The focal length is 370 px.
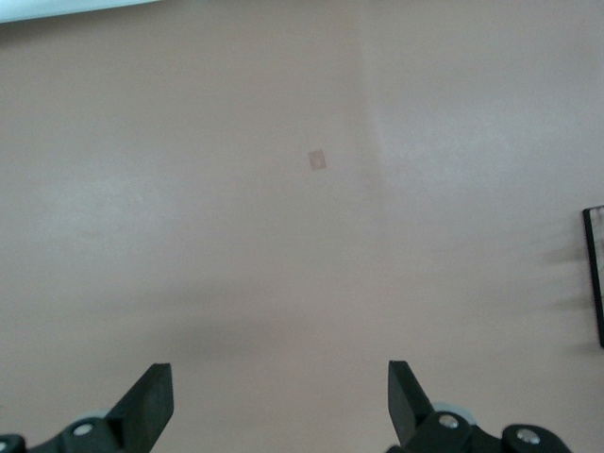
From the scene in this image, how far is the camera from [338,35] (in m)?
0.570

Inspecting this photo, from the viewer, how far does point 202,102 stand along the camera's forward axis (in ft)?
1.909

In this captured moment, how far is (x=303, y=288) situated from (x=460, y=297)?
250mm

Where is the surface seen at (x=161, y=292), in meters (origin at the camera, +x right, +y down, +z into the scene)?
(-0.235, 0.101, 0.598)

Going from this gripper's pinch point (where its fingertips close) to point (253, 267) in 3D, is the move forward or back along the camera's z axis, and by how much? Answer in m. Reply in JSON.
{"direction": "forward", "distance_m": 0.427}

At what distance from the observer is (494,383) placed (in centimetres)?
58.5

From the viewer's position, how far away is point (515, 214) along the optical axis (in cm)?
57.2

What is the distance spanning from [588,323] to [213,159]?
0.650 m

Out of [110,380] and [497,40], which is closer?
[497,40]

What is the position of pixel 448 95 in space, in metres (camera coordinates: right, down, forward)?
(0.224, -0.211, 0.568)

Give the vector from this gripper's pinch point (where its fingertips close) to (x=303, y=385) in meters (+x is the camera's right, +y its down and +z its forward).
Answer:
(0.008, 0.191, 0.432)

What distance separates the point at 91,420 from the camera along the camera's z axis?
10.9 cm

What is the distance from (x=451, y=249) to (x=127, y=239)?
1.716ft

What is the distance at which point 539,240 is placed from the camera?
572mm

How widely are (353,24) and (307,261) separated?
14.98 inches

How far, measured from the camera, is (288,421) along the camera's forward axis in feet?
1.968

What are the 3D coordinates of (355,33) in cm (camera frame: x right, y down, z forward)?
(7.9, -30.8, 56.9)

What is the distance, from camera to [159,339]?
0.602 metres

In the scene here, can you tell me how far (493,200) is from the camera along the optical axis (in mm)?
572

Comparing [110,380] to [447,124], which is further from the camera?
[110,380]

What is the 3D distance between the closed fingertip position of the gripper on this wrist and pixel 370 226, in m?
0.438

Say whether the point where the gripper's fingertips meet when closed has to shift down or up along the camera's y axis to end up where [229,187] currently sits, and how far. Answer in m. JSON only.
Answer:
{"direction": "up", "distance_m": 0.132}

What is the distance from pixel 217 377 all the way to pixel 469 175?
522 mm

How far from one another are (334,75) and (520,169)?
0.327 m
